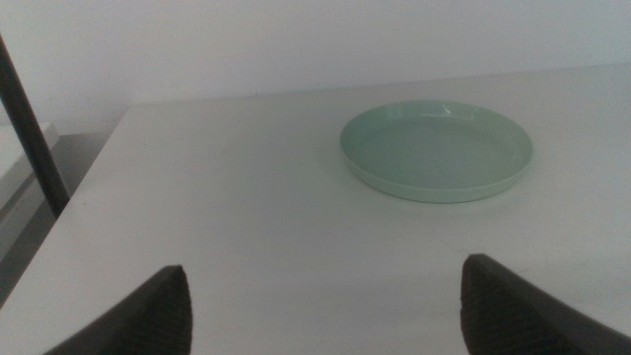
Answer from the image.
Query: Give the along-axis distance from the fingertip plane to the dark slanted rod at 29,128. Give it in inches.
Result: 11.2 inches.
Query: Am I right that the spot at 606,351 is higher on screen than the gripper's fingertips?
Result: No.
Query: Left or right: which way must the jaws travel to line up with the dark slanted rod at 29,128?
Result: Left.
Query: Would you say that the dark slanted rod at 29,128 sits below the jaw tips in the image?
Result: No.
